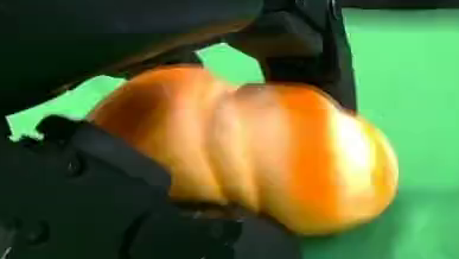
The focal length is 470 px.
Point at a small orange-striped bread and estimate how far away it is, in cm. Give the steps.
Location: (274, 150)
Edges: (228, 203), (261, 83)
Apparent span = √((261 - 228)² + (203 - 83)²) = 124 px
Physical span ≈ 3.6 cm
Distance = focal length × physical span / apparent span = 470 × 3.6 / 124 = 13.6 cm
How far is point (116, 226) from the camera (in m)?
0.09
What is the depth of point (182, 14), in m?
0.08
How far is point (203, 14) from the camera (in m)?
0.08
